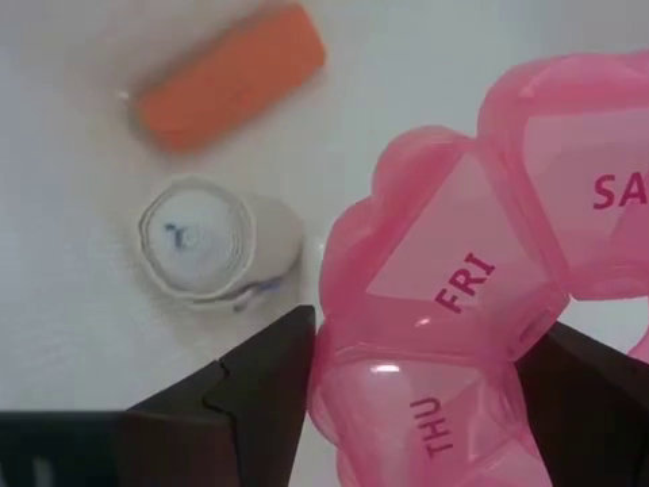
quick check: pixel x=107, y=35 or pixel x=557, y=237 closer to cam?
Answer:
Pixel x=557, y=237.
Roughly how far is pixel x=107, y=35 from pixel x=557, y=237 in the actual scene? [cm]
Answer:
29.6 centimeters.
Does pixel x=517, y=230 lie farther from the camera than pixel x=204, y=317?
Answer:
No.
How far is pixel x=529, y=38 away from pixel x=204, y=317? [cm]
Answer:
28.3 centimeters.
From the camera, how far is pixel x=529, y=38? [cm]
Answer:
29.0 centimeters.
